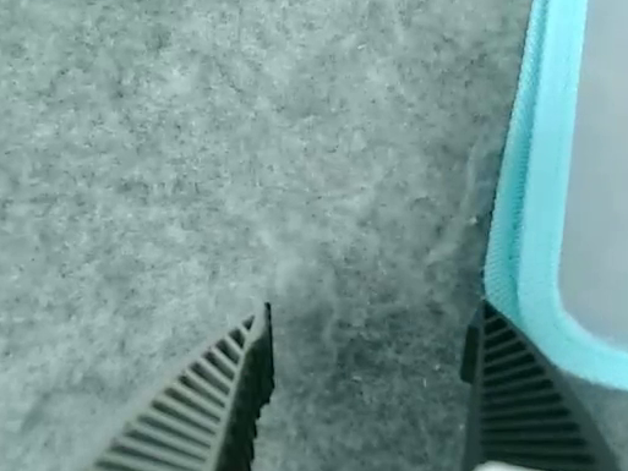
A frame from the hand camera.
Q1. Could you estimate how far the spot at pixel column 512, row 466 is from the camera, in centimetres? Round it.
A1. 8

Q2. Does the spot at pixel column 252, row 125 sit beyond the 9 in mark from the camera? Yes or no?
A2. no

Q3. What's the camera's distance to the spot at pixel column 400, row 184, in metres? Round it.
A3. 0.15

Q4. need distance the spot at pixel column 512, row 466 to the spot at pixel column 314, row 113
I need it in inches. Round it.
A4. 4

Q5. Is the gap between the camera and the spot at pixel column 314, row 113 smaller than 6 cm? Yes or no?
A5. no

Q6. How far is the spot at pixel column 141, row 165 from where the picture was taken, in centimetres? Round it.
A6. 15

